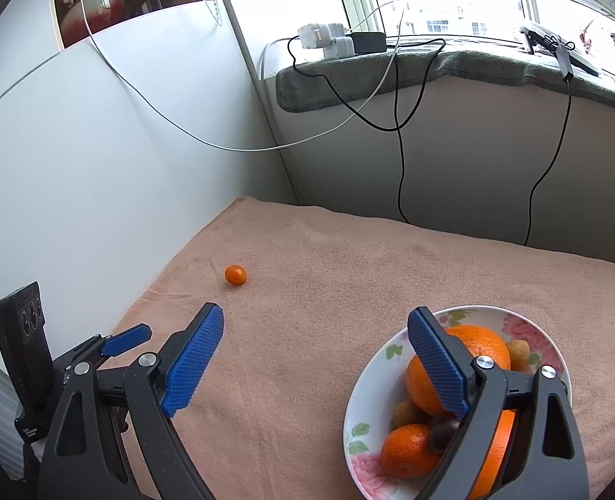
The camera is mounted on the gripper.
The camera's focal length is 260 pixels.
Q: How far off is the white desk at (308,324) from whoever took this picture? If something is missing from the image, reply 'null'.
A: null
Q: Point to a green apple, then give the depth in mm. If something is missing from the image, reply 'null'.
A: null
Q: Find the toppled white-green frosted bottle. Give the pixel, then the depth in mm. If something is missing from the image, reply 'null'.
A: null
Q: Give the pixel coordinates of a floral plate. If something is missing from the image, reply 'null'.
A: (368,396)
